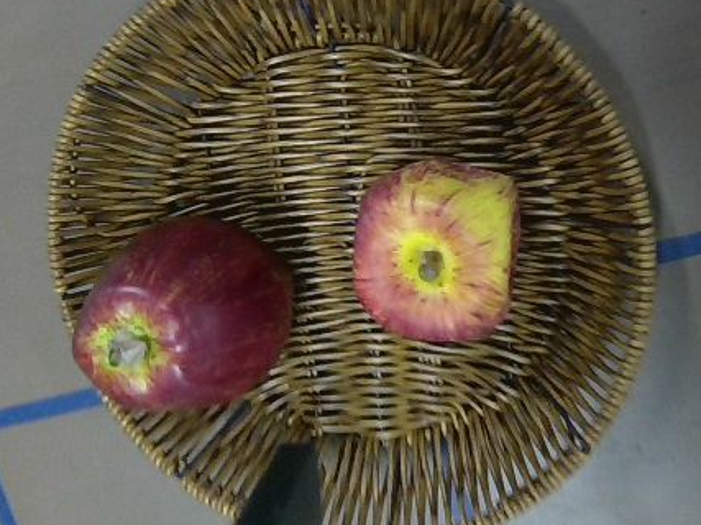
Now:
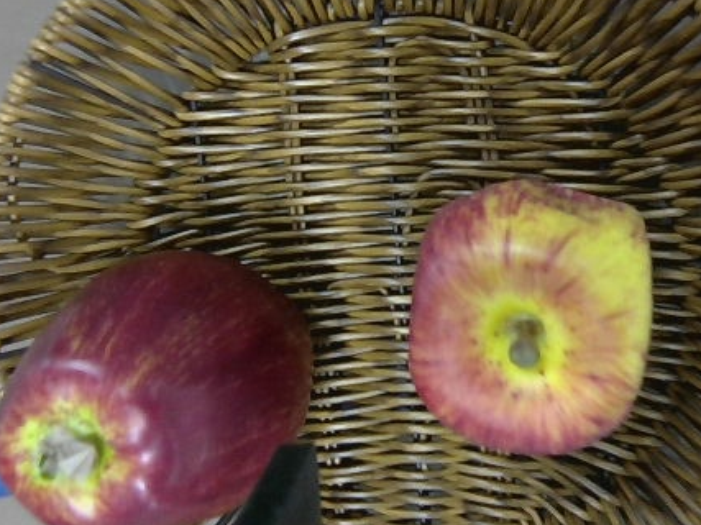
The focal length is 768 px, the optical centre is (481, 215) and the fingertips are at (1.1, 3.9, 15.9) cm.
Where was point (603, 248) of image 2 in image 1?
[476, 200]
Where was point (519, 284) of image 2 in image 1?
[422, 225]
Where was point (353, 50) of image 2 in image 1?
[315, 70]
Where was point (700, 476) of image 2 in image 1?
[571, 370]
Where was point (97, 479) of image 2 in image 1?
[147, 365]
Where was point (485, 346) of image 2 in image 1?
[402, 269]
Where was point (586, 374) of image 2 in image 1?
[467, 283]
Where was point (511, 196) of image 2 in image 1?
[420, 169]
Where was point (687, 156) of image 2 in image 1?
[553, 141]
